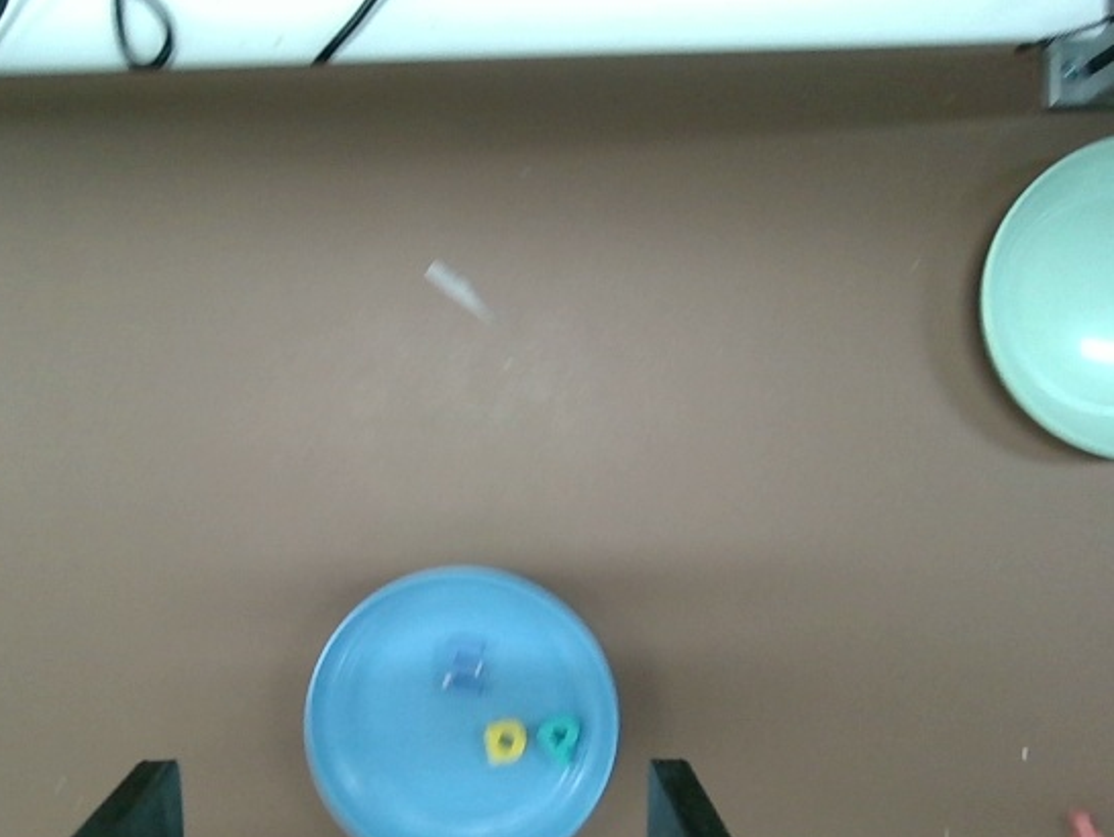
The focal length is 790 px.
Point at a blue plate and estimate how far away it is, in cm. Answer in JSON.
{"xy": [351, 676], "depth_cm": 51.2}
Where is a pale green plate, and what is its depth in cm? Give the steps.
Pixel: (1053, 370)
Edge pixels: (1046, 170), (1046, 429)
Span in the image = 429 - 170 = 259 px
True span ≈ 15.9 cm
Distance = focal length · true span / span in the image = 790 · 15.9 / 259 = 48.5 cm
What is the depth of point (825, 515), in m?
0.511
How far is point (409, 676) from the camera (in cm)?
51.6
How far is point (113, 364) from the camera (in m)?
0.527
